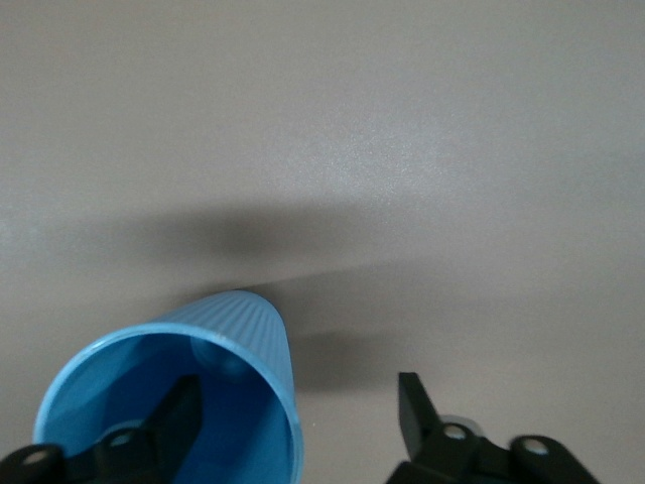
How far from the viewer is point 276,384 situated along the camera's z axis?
0.120 meters

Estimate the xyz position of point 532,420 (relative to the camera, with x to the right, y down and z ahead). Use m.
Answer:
(0.131, 0.112, 0.243)

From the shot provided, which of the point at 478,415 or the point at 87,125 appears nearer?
the point at 87,125

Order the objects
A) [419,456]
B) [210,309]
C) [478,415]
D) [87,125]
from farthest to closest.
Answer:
[478,415] → [87,125] → [210,309] → [419,456]

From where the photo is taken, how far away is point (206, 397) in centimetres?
21.1

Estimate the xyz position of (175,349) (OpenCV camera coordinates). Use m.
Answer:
(-0.083, 0.059, 0.217)

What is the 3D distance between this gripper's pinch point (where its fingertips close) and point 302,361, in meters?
0.073

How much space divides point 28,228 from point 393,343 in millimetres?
223

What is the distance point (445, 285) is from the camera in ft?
0.762

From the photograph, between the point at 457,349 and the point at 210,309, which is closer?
the point at 210,309

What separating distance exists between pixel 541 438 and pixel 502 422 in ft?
0.535

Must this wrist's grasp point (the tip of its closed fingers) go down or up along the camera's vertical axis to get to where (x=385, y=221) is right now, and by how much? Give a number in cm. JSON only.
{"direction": "up", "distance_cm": 7.3}

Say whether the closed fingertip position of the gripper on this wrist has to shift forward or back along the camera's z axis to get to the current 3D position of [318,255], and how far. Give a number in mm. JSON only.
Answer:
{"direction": "forward", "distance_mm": 64}

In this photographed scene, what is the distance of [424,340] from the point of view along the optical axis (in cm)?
23.5

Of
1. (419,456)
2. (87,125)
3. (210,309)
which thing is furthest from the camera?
(87,125)

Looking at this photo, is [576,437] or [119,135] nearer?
[119,135]

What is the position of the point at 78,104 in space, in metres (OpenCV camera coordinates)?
(-0.137, -0.078, 0.215)

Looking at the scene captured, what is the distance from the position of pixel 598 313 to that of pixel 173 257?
0.258 meters

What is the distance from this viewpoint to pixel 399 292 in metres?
0.232

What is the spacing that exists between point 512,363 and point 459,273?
67 millimetres

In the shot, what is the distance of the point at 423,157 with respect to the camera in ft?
0.734

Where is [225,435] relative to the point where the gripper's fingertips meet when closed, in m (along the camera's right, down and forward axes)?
(-0.036, 0.031, 0.020)

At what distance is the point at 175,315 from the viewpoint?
0.480 ft

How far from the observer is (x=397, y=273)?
231 millimetres

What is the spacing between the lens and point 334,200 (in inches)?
8.85

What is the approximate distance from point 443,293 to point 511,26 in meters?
0.156

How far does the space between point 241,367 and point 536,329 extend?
18.0 cm
